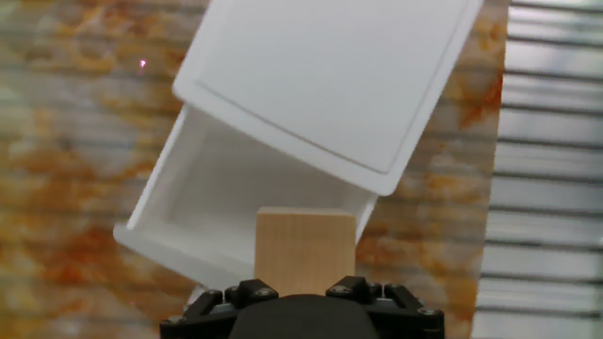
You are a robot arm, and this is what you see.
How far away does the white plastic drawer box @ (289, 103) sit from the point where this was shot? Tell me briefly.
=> Estimated at 12.2 inches.
